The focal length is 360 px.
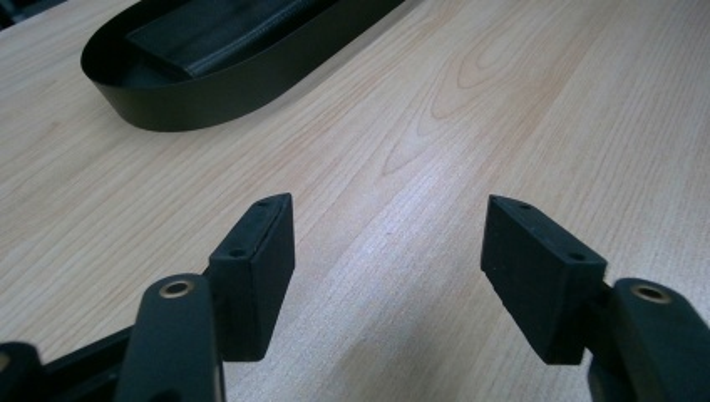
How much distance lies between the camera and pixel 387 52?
0.239m

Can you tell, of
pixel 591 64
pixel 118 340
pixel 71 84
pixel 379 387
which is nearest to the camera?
pixel 118 340

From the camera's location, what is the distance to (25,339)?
146 millimetres

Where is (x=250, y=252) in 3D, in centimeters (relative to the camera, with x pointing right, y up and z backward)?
(-2.1, -1.0, -7.2)

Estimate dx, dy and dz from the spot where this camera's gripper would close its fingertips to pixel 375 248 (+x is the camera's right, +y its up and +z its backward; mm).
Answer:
(-1, -12, -35)

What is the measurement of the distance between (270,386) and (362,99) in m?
0.155

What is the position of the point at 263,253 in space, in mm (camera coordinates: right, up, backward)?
(-19, -11, -76)

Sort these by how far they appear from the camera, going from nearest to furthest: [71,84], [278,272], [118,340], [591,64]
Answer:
[118,340] → [278,272] → [591,64] → [71,84]

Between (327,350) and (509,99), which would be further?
(509,99)

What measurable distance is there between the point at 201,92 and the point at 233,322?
164mm

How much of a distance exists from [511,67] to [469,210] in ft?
0.352

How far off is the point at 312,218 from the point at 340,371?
0.066 meters

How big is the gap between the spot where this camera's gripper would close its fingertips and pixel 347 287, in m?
0.039

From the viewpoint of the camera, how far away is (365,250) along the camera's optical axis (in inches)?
5.88

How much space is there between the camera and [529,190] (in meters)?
0.155

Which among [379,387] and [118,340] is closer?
[118,340]

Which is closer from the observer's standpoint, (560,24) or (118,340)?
(118,340)

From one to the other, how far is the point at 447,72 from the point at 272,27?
0.399 ft

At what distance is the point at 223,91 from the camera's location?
20.4 cm

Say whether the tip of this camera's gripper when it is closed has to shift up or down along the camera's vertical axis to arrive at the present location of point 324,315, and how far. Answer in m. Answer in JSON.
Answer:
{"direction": "down", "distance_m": 0.035}

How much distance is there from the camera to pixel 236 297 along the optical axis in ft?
0.235

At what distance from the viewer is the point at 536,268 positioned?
7.6cm

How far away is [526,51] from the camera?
21.8 centimetres

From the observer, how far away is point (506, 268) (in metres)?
0.088

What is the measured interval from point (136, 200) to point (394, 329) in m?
0.148

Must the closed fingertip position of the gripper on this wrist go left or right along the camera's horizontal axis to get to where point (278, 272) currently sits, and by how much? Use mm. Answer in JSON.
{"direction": "left", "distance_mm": 28}

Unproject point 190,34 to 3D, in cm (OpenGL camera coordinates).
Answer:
(-11.4, 11.5, -24.8)
